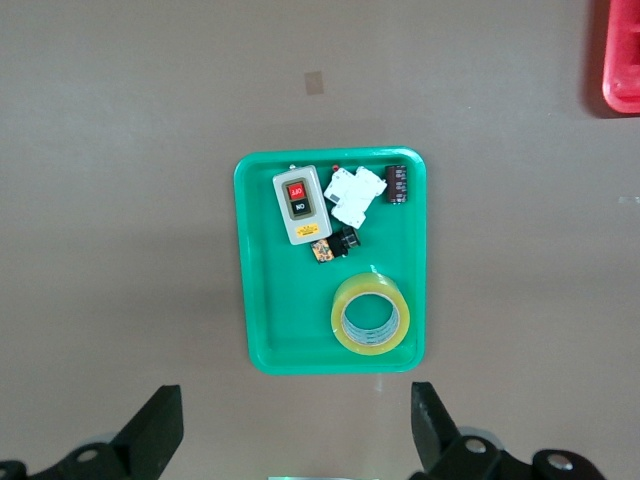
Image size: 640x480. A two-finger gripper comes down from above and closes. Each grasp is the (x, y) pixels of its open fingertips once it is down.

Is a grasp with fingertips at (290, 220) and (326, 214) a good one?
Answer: No

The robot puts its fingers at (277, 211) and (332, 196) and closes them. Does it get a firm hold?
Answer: Yes

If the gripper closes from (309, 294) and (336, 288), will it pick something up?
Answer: No

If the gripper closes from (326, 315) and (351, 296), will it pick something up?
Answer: No

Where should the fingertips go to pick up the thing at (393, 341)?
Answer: [[385, 308], [412, 302]]

